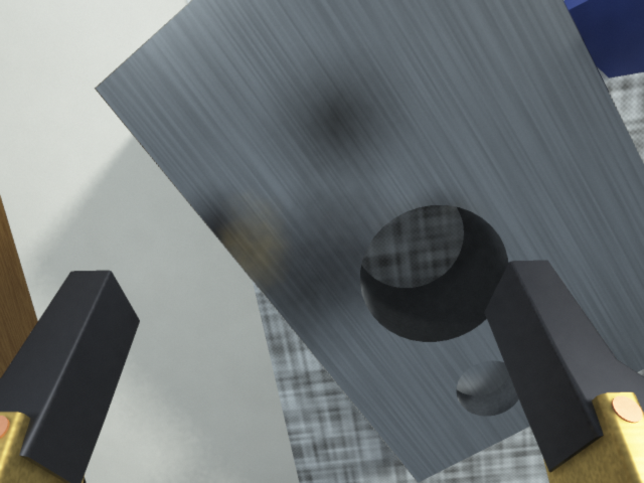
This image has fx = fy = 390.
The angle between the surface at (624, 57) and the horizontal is 90°.
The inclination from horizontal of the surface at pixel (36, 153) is 0°.
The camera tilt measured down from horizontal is 73°.
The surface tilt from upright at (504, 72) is 90°.
